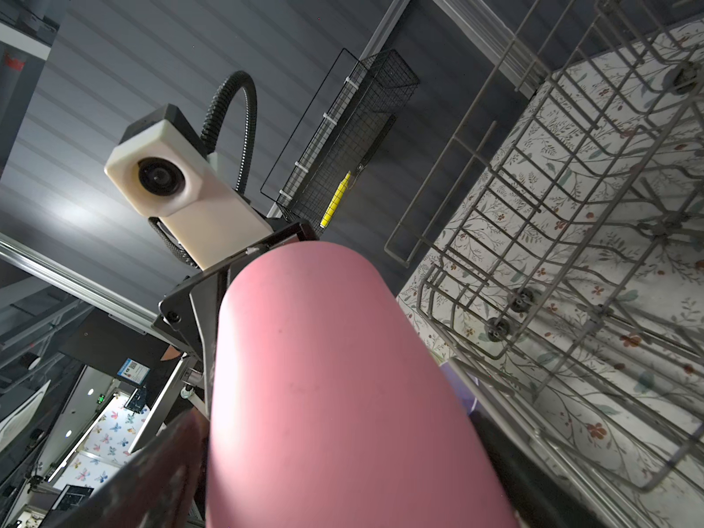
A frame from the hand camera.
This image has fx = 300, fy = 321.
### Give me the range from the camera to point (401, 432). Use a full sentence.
Looking through the camera, point (401, 432) is about 2.7 in away.

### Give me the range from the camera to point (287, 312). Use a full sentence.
Looking through the camera, point (287, 312) is about 3.5 in away.

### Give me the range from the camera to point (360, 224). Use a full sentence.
Looking through the camera, point (360, 224) is about 31.5 in away.

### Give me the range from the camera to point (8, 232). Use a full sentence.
Looking through the camera, point (8, 232) is about 24.9 in away.

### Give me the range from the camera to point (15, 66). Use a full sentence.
Looking through the camera, point (15, 66) is about 65.5 in away.

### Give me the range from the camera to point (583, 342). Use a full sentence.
Looking through the camera, point (583, 342) is about 14.7 in away.

